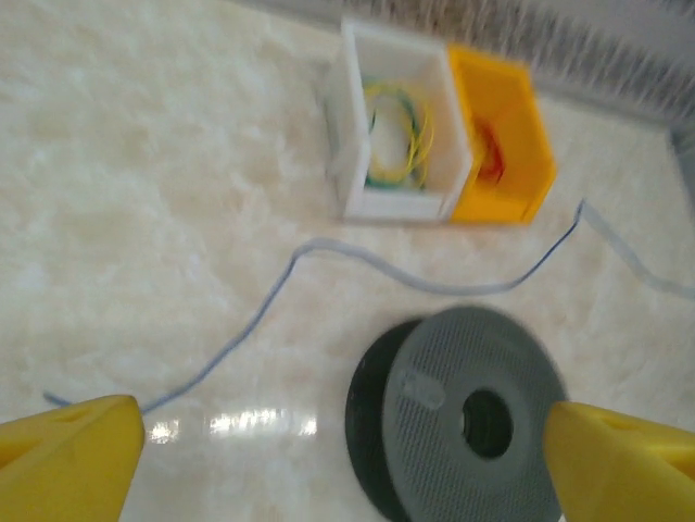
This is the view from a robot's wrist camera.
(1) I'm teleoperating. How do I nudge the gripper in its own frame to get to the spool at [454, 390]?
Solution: 9.0 centimeters to the right, 17.0 centimeters down and 19.5 centimeters forward
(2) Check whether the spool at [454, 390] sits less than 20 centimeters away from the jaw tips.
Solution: No
